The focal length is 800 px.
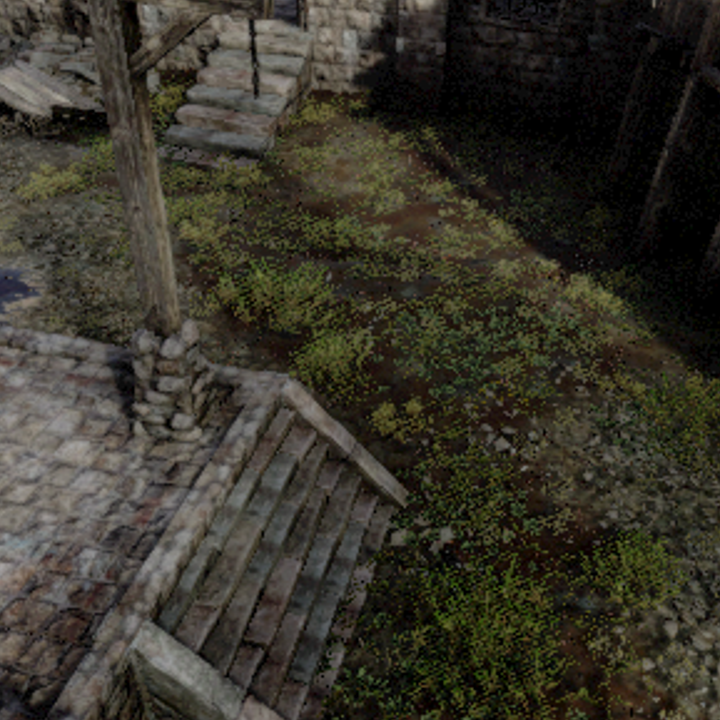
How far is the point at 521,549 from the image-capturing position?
9875 mm

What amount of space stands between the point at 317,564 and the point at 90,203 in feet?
37.3

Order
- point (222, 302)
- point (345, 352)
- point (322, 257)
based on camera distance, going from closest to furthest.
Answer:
point (345, 352) → point (222, 302) → point (322, 257)

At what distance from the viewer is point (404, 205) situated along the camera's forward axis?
18.9 metres

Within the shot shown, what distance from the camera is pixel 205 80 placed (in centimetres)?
2143

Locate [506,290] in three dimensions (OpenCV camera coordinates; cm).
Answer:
(284, -130, 1489)

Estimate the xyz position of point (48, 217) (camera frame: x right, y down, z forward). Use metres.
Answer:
(-6.16, -2.83, 17.01)

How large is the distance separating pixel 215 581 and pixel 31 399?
343 centimetres

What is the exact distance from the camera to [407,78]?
21710 millimetres

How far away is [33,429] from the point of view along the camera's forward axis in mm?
9412

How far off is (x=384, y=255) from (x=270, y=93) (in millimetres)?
6658

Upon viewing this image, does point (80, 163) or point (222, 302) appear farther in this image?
point (80, 163)

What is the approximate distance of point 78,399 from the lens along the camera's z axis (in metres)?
9.86

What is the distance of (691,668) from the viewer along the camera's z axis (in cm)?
823

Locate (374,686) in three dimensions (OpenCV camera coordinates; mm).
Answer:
(194, 3443, 8311)

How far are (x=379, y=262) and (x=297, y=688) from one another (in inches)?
391

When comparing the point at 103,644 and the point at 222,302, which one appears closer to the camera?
the point at 103,644

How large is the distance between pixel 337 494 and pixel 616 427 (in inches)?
182

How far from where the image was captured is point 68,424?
9492 millimetres

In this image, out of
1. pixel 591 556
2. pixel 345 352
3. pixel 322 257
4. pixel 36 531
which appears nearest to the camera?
pixel 36 531

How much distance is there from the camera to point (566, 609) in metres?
9.14

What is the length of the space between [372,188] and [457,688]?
13566mm

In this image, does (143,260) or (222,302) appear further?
(222,302)
